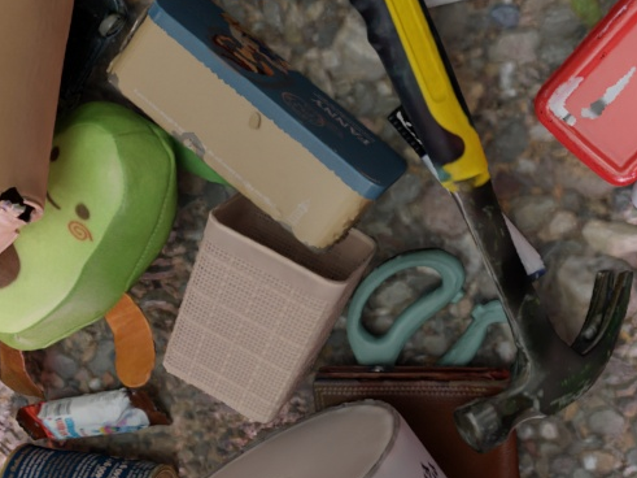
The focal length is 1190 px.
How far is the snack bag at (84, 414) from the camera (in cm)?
82.5
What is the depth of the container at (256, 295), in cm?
72.9
